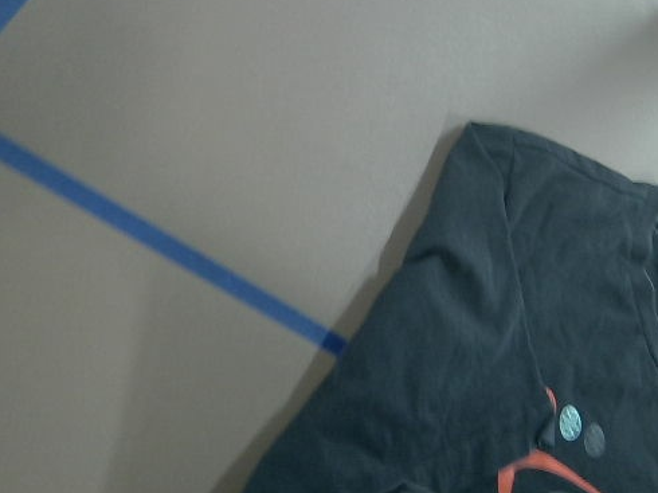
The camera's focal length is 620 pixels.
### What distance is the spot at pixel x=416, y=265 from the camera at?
33.5 cm

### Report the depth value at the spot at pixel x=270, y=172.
31.5 cm

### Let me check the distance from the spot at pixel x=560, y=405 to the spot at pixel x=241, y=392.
19.3 cm

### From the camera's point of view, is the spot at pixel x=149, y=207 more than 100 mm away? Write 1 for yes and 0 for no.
1

